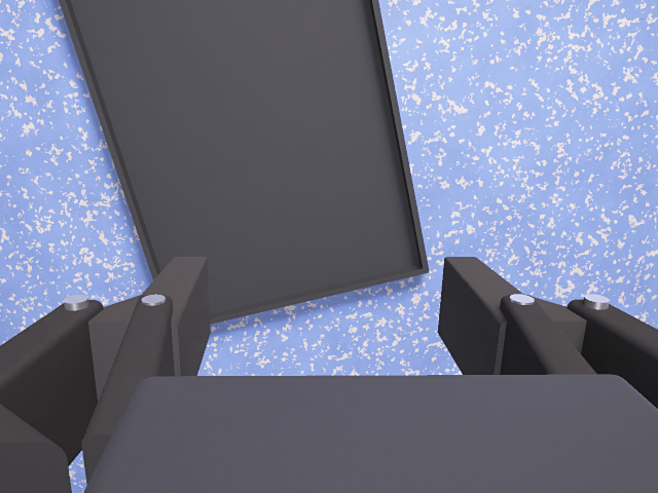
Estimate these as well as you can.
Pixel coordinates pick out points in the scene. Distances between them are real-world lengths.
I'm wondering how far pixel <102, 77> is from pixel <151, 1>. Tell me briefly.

It comes to 6.2 cm.

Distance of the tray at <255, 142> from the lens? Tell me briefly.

It's about 39.2 cm away.

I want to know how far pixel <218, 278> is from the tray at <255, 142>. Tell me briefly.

11.0 cm or so.

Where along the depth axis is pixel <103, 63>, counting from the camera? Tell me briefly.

Looks like 36.9 cm.

